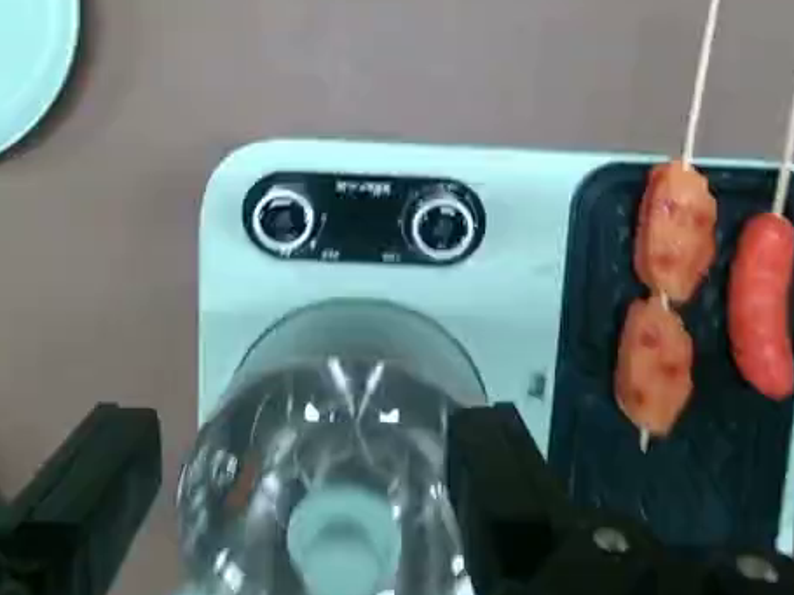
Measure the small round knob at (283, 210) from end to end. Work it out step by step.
True span ≈ 3.6 cm
Endpoints: (283, 187), (283, 253)
Span in the image = 253 − 187 = 66 px
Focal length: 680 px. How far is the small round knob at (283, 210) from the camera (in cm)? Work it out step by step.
Depth = focal length × true span ÷ span in the image = 680 × 3.6 ÷ 66 = 37.1 cm
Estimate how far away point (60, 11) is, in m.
0.405
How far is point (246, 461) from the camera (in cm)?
29.1
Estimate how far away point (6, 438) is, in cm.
45.5
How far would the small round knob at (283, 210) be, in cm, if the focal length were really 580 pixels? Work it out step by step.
Depth = focal length × true span ÷ span in the image = 580 × 3.6 ÷ 66 = 31.6 cm
